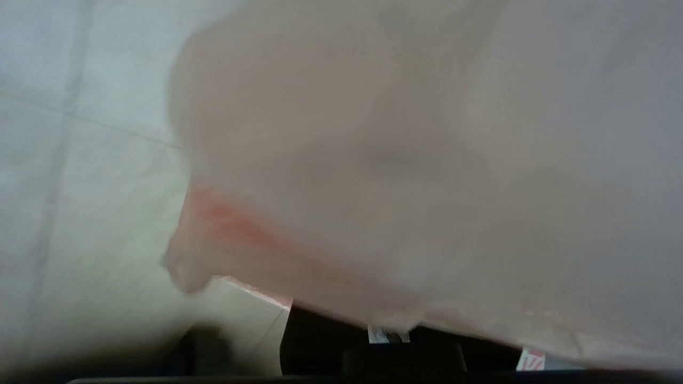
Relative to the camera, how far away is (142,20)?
251 mm

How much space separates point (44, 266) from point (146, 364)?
22.9 cm

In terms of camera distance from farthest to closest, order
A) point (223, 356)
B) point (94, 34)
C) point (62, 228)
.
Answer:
point (223, 356), point (62, 228), point (94, 34)

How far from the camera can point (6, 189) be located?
0.30 m

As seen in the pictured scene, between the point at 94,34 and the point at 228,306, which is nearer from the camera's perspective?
the point at 94,34

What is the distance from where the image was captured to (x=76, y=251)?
36.7 cm

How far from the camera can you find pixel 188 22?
0.854ft

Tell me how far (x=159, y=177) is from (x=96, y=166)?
0.05 meters

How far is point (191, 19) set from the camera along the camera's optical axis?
259 mm

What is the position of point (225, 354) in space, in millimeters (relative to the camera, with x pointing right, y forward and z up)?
(-165, 492, -226)

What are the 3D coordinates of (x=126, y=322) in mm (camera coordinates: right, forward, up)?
(-284, 454, -167)

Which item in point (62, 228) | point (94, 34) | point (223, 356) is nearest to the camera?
point (94, 34)

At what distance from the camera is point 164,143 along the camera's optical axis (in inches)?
12.51

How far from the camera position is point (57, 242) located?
0.35m

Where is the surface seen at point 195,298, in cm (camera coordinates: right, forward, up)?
(-20.2, 47.5, -14.0)

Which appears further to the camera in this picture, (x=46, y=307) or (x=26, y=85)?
(x=46, y=307)

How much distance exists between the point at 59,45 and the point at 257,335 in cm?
47.3

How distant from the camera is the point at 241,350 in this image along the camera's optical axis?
22.49 inches

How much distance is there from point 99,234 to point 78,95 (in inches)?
6.22

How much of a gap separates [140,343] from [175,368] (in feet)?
0.20

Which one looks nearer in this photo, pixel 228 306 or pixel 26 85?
pixel 26 85

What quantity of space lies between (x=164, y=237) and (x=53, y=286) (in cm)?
13.7

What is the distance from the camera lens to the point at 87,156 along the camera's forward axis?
0.30 metres
